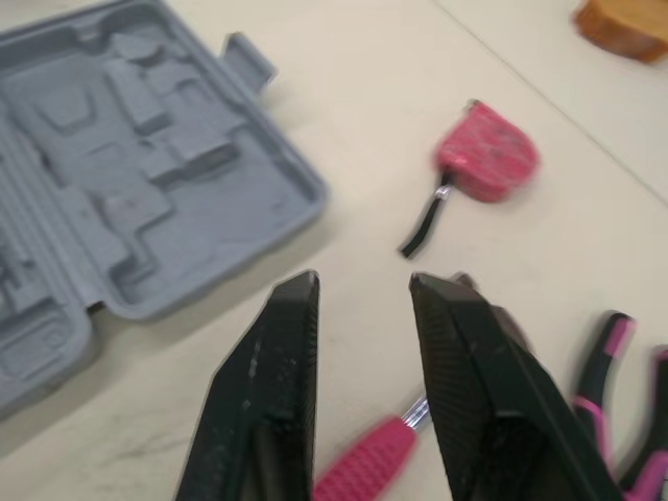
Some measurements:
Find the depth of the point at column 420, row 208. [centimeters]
around 24.1 cm
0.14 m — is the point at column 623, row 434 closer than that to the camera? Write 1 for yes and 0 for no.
0
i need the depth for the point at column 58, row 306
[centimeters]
around 17.7 cm
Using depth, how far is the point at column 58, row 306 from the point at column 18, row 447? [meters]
around 0.057 m
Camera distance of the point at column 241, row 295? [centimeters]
around 20.1 cm
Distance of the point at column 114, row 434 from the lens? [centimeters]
around 16.9 cm
